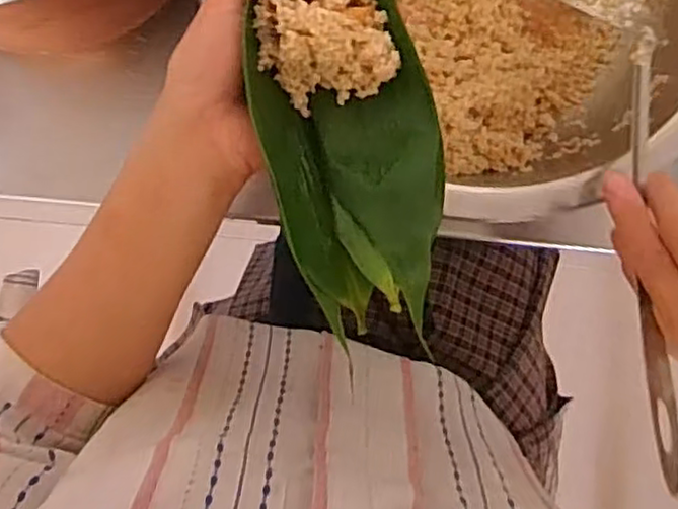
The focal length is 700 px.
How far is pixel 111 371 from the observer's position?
33.2 cm

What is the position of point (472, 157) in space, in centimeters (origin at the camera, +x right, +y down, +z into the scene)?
(7.9, -5.8, 41.1)

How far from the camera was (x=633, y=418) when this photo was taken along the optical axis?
1079mm

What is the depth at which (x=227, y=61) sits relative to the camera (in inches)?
11.82

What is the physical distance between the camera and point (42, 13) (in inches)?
14.78

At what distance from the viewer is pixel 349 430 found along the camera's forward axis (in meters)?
0.332

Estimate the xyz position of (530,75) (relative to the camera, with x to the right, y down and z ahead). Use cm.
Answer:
(12.5, -11.7, 44.9)

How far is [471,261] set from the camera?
1.826 ft

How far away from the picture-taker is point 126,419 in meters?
0.325

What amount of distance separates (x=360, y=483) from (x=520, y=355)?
0.303 m

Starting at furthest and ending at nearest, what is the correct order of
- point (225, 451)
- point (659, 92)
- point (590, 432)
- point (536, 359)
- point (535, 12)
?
1. point (590, 432)
2. point (536, 359)
3. point (535, 12)
4. point (659, 92)
5. point (225, 451)

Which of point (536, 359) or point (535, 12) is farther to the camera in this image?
point (536, 359)

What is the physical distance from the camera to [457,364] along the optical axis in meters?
0.546

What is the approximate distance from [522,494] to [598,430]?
866mm

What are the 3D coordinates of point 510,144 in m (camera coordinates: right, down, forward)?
(0.104, -0.067, 0.422)

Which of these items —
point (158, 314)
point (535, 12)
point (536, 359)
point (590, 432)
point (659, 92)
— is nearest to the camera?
point (158, 314)

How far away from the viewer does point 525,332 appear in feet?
1.876

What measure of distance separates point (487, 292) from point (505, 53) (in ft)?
0.660

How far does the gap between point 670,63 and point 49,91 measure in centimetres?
45.0

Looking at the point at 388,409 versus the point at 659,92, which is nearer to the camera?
the point at 388,409

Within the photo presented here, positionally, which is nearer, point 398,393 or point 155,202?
point 155,202

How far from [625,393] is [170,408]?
3.040 feet

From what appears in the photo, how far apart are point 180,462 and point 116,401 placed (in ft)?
0.252
